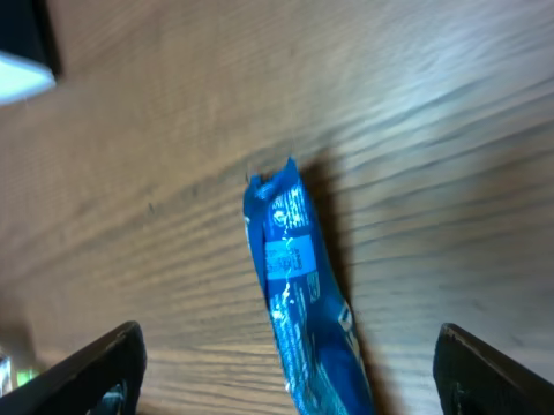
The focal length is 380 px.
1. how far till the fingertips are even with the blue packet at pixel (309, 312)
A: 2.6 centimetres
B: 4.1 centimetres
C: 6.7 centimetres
C
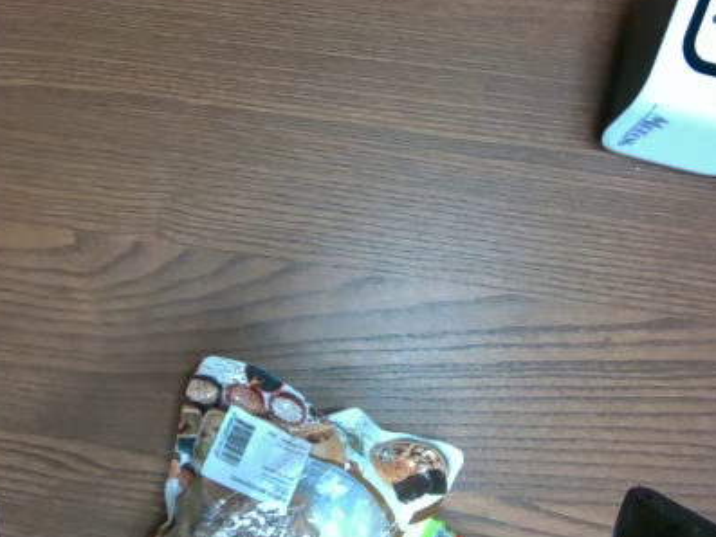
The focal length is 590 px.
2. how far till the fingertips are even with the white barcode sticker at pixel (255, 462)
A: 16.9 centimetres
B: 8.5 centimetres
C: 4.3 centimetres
A
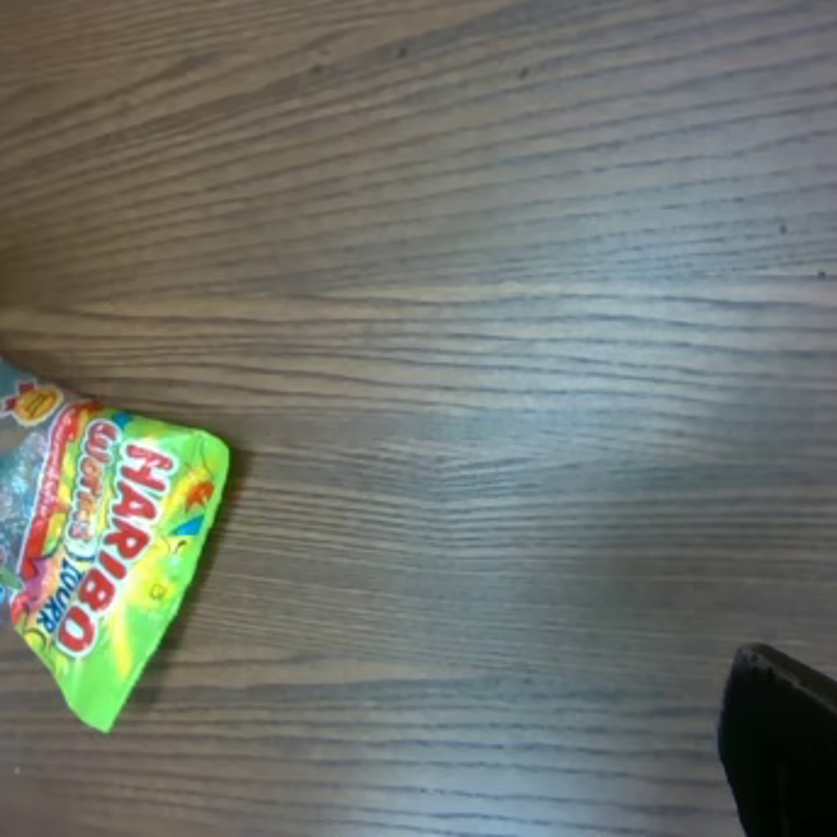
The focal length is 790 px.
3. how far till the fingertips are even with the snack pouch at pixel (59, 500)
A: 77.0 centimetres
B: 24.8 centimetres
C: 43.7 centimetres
B
